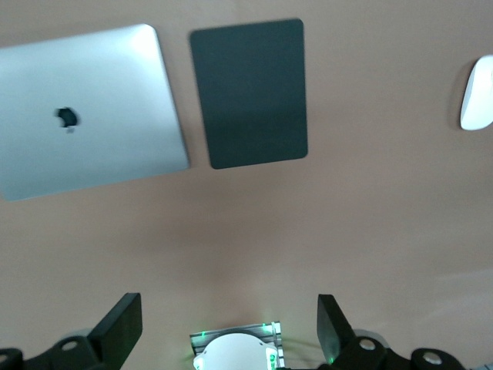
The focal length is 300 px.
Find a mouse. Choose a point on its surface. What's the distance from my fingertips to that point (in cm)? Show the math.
Where the fingertips would meet: at (230, 301), depth ≈ 16.4 cm
Mouse: at (476, 112), depth ≈ 48.4 cm
Forward = object depth − fingertip depth = 48.4 − 16.4 = 32.0 cm
Right of the fingertips ≈ 38.2 cm
Down from the fingertips ≈ -18.7 cm
Total distance = √(forward² + right² + down²) = √(32.0² + 38.2² + (-18.7)²) = 53.2 cm
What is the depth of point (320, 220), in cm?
55.3
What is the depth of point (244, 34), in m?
0.416
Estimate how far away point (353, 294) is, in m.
0.636
